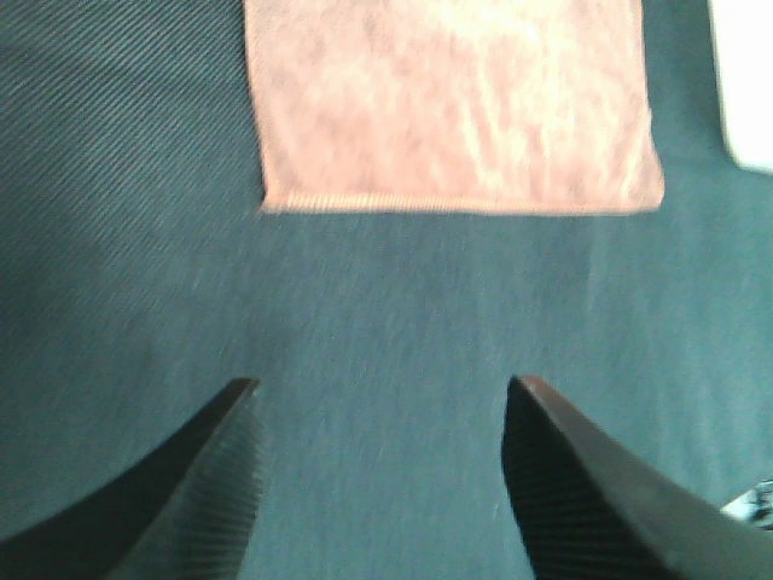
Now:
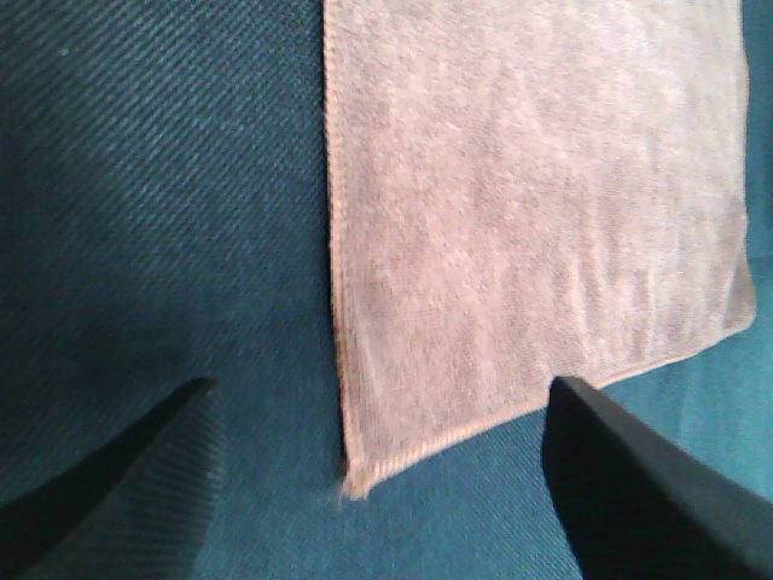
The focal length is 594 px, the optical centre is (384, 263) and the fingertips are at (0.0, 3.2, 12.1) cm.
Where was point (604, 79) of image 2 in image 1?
out of view
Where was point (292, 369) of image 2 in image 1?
[221, 116]
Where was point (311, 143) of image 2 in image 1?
out of view
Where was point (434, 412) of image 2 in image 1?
[338, 175]
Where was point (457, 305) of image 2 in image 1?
[355, 104]
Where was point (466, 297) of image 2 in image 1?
[363, 100]
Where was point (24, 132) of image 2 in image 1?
out of view
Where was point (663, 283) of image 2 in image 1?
[559, 143]
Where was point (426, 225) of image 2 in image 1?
[325, 40]
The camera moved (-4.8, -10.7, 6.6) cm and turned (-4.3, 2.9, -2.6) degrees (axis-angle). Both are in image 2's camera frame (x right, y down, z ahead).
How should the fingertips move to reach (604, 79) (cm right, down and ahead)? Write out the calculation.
In image 1: out of view, so can't triangulate
Estimated depth ~ 26.1 cm
Right of the camera = (x - centre x) * depth / focal length = (604 - 384) * 26.1 / 594 = 9.7 cm
Down from the camera = (y - centre y) * depth / focal length = (79 - 263) * 26.1 / 594 = -8.1 cm
Offset = (right, down, depth) - fingertips = (9.7, -8.1, 26.1) - (0.0, 3.2, 12.1) = (9.7, -11.3, 14.0) cm
Between the fingers? no
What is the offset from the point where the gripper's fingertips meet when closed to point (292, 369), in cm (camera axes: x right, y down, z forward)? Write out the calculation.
In image 1: (221, 116)
Lens distortion: small
With the camera's turn undone = (221, 116) rotated by (4.3, -2.9, 2.6) degrees = (192, 57)
Parallax in y = 57 - 369 = -312 px
Pixels from centre = 57 - 263 = -206 px
Depth = (focal length * move down - pixels from centre * move ahead) / parallax = (594 * (-10.7) - (-206) * 6.6) / (-312) = (-6355.8 - (-1359.6)) / (-312) = -4996.2 / (-312) = 16.0 cm
Right of the camera = (x - centre x) * depth / focal length = (292 - 384) * 16.0 / 594 = -2.5 cm
Down from the camera = (y - centre y) * depth / focal length = (369 - 263) * 16.0 / 594 = 2.9 cm
Offset = (right, down, depth) - fingertips = (-2.5, 2.9, 16.0) - (0.0, 3.2, 12.1) = (-2.5, -0.3, 3.9) cm
Between the fingers? no
